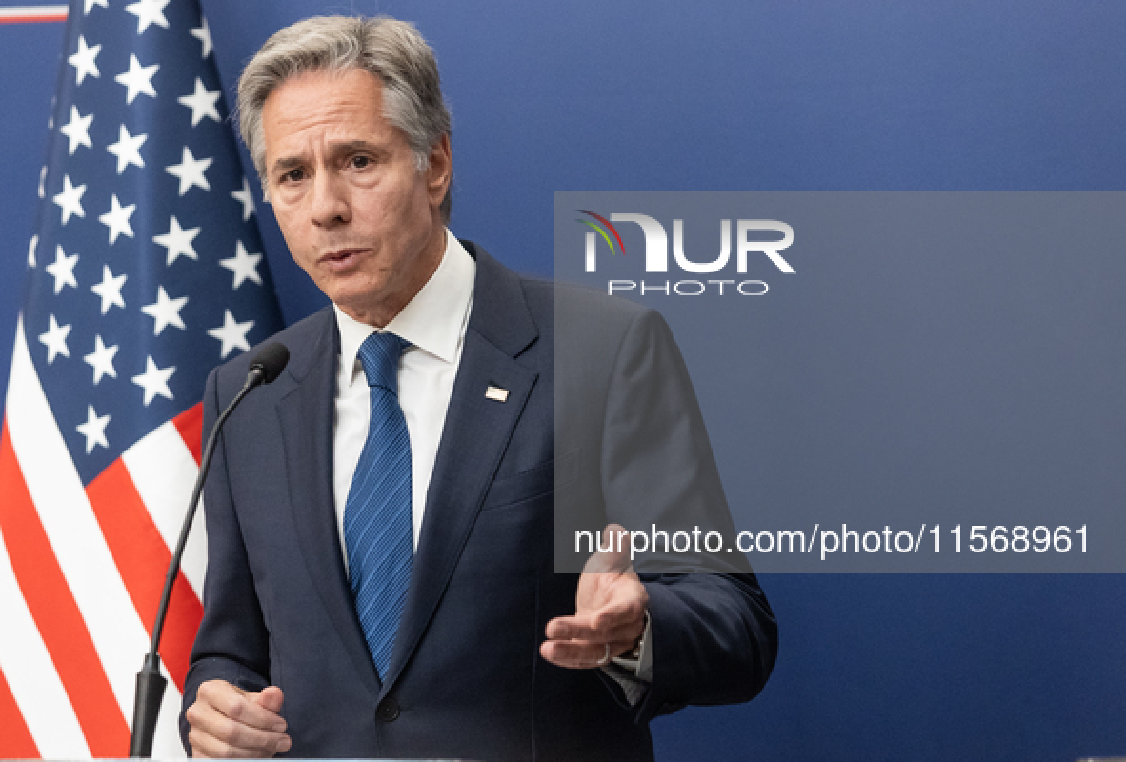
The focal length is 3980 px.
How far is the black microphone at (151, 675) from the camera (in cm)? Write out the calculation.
Edges: (273, 342), (129, 757)
Actual span across the line of sight ~ 32.6 cm
Apparent span = sqrt((273 - 129)**2 + (757 - 342)**2) = 439 px
Distance = focal length * actual span / apparent span = 3980 * 32.6 / 439 = 295.6 cm
